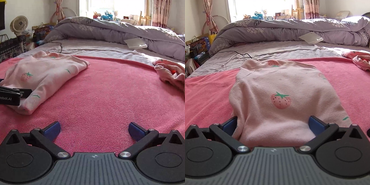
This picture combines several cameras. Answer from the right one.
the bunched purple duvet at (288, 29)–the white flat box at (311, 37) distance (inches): 8
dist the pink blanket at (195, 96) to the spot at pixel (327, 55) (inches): 22
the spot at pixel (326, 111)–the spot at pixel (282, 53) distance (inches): 17
